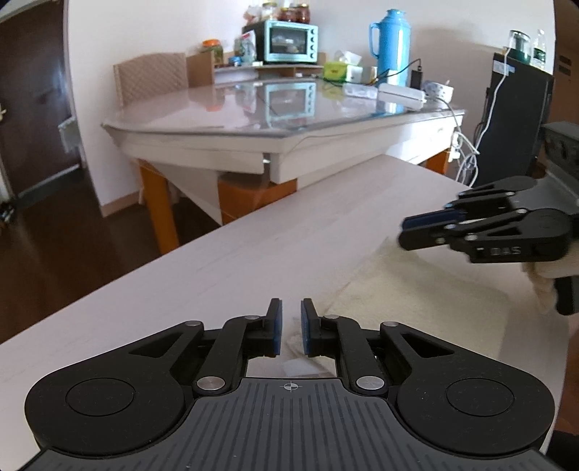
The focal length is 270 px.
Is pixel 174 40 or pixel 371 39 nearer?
pixel 371 39

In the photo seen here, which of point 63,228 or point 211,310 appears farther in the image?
point 63,228

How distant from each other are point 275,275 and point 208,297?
0.06 meters

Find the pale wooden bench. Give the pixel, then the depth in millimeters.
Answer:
(216,275), 241 millimeters

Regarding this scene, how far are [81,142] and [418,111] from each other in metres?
1.70

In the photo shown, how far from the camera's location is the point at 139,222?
1.46 m

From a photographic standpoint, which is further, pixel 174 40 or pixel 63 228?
pixel 63 228

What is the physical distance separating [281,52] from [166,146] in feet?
5.14

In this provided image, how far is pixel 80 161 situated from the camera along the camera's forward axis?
2.16m

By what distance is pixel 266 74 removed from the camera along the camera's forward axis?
5.447ft

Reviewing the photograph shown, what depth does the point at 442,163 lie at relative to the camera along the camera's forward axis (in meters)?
0.92

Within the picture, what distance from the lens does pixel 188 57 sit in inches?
51.28

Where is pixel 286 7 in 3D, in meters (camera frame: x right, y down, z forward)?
(-0.019, -1.574, 1.332)

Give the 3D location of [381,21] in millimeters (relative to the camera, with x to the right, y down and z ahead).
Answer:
(348, -819, 727)

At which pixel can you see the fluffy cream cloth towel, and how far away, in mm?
(415,300), 212 mm

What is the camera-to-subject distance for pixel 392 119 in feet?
1.40

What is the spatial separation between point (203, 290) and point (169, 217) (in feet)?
2.65

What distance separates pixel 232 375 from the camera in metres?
0.06

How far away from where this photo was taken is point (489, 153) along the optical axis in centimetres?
85.3
